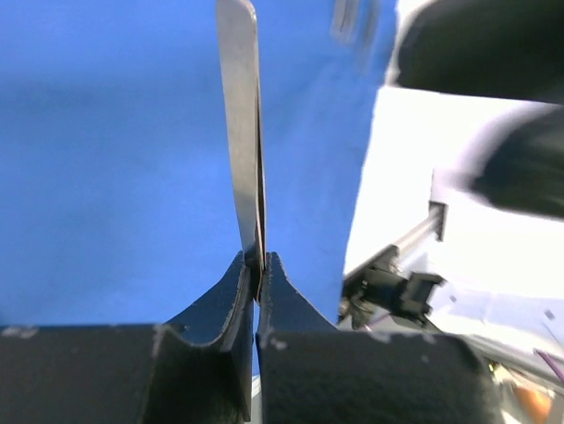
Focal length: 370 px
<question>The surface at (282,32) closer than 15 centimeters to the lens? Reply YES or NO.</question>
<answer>NO</answer>
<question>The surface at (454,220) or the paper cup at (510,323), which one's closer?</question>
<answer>paper cup not visible</answer>
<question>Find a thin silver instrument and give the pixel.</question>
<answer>(241,119)</answer>
